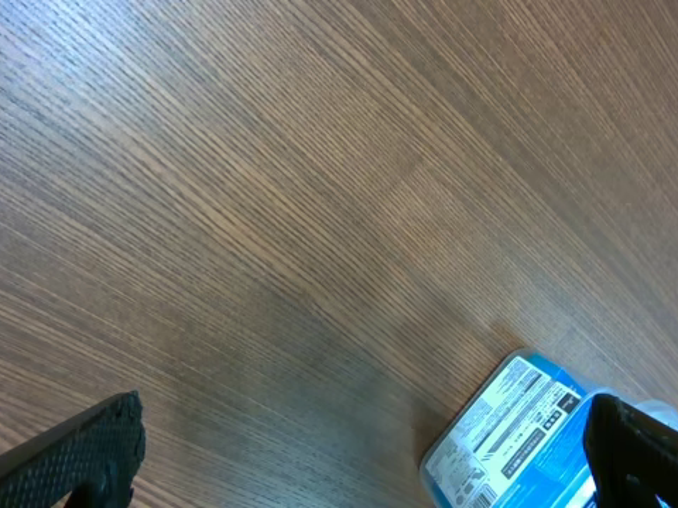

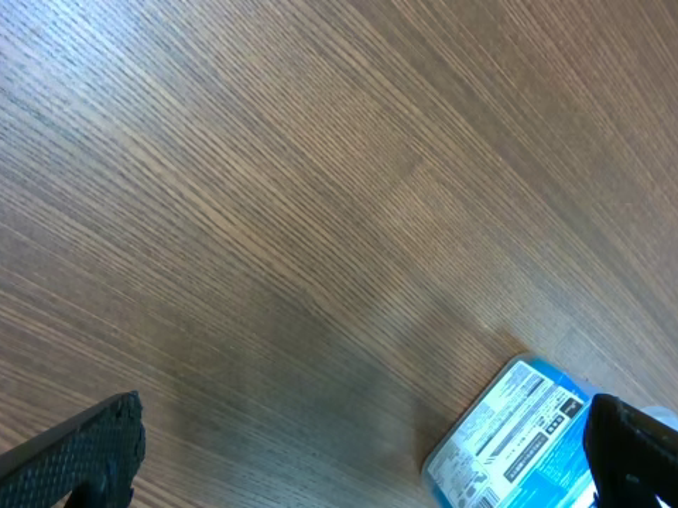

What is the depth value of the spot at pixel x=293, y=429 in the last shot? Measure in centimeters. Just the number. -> 25.7
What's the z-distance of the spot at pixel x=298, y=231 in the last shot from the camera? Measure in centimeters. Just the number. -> 23.3
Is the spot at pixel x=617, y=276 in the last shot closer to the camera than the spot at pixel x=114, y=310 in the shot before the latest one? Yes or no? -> no
